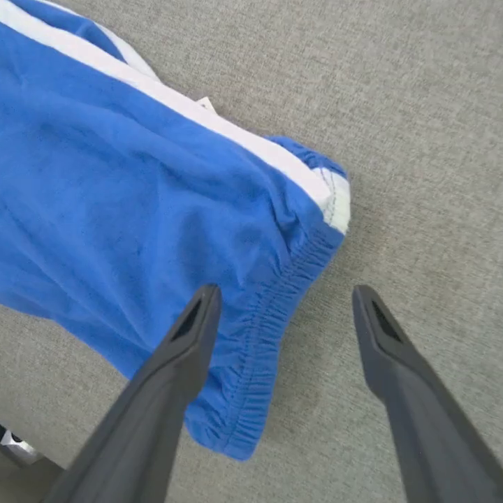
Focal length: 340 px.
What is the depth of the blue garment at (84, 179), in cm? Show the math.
True span ≈ 13.7 cm
Edge pixels: (14, 308), (142, 75)
Apparent span = √((142 − 14)² + (308 − 75)²) = 266 px
Distance = focal length × true span ÷ apparent span = 340 × 13.7 ÷ 266 = 17.5 cm
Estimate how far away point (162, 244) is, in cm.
14.3
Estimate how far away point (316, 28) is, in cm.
17.4
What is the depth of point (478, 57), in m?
0.17
